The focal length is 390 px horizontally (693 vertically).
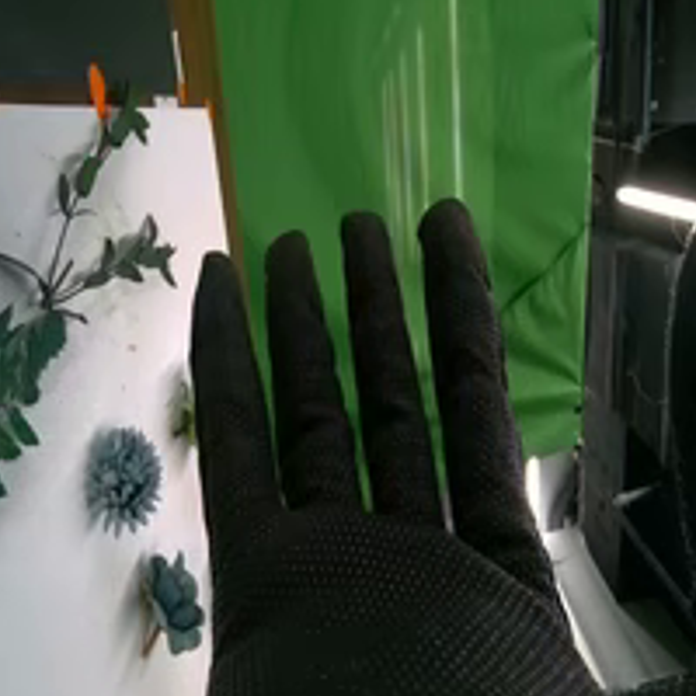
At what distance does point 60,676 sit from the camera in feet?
0.650

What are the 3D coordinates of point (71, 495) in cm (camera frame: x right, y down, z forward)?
(-14.4, 4.3, 21.0)

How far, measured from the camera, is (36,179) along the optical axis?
19.9 cm

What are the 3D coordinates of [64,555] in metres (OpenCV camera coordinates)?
(-0.143, 0.059, 0.203)

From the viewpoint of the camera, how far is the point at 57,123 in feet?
0.708

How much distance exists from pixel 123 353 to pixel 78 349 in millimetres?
36

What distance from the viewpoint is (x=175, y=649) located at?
25.1cm

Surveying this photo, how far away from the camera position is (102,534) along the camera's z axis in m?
0.228

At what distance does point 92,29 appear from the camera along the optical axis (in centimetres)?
25.9

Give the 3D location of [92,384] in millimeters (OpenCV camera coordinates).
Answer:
(-145, 12, 228)

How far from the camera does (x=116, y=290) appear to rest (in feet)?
0.830

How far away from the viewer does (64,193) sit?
216mm

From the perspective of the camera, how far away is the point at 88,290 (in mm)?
228
